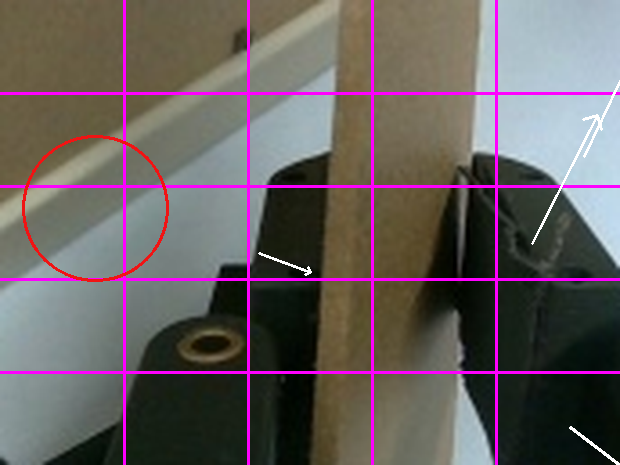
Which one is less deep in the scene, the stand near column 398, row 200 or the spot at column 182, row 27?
The stand near column 398, row 200.
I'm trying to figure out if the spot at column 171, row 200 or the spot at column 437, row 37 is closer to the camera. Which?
The spot at column 437, row 37.
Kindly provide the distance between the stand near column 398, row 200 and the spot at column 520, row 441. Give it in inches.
Around 1.1 in.
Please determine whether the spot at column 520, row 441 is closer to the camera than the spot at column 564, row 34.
Yes.
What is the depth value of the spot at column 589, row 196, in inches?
Around 7.1 in.
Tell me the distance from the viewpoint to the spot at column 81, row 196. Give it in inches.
Around 6.6 in.
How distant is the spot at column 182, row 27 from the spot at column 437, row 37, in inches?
Around 3.2 in.
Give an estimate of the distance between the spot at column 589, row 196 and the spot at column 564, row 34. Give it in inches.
Around 1.9 in.
